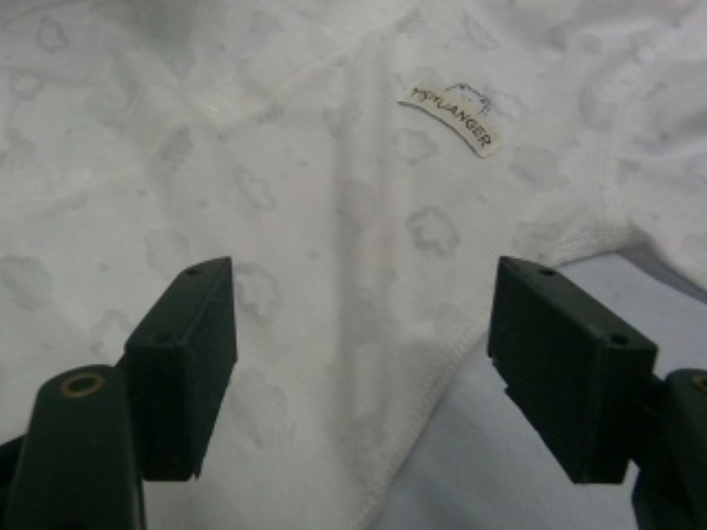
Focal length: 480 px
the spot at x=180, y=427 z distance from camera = 7 centimetres
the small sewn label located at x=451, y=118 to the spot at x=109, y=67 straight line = 14 centimetres
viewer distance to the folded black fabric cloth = no folded black fabric cloth in this image
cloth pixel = x=294, y=142
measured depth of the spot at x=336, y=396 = 13 centimetres
